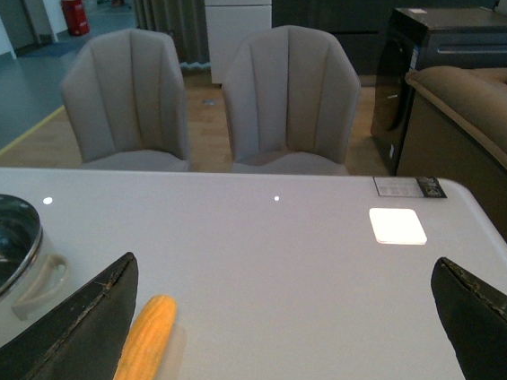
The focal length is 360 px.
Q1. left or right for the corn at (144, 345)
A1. Left.

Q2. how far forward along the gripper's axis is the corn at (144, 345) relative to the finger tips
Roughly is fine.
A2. 0.18 metres.

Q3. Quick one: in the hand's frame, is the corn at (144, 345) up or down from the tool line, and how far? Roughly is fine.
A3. Down 0.28 metres.

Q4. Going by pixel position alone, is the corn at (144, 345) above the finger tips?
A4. No.

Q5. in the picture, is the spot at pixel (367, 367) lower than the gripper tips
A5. Yes.

